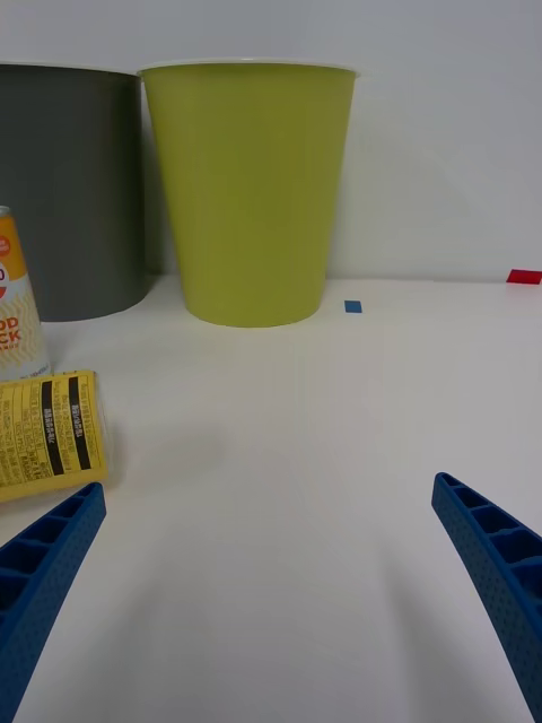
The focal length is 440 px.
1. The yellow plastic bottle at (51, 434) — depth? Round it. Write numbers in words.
Twenty-two centimetres
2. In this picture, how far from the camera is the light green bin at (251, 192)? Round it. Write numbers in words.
Thirty-eight centimetres
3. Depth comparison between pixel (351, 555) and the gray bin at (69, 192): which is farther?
The gray bin at (69, 192)
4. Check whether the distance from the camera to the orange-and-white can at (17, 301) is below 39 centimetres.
Yep
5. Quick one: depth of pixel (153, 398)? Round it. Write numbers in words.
Thirty-four centimetres
